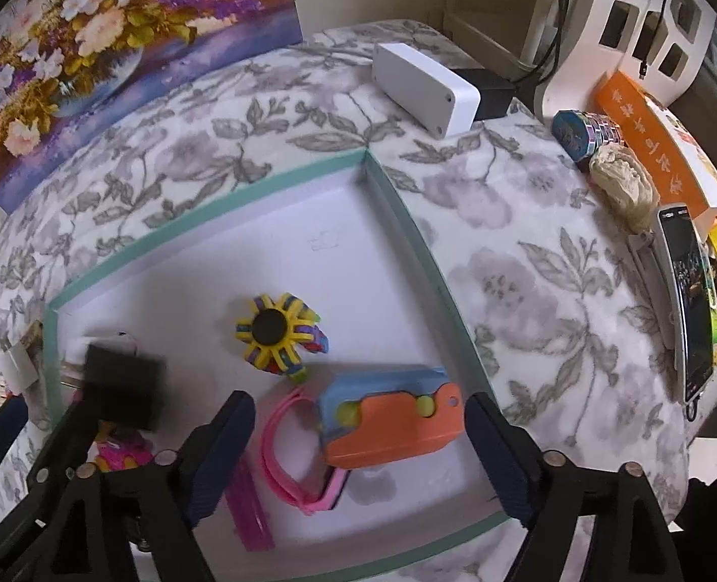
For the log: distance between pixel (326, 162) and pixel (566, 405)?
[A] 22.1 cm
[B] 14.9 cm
A

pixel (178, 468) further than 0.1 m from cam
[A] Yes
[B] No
B

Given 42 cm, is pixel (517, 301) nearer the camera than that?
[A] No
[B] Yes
B

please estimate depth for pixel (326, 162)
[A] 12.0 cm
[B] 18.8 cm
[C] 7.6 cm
B

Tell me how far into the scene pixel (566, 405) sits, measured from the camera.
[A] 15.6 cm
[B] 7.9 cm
A

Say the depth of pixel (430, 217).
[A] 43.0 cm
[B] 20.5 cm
B

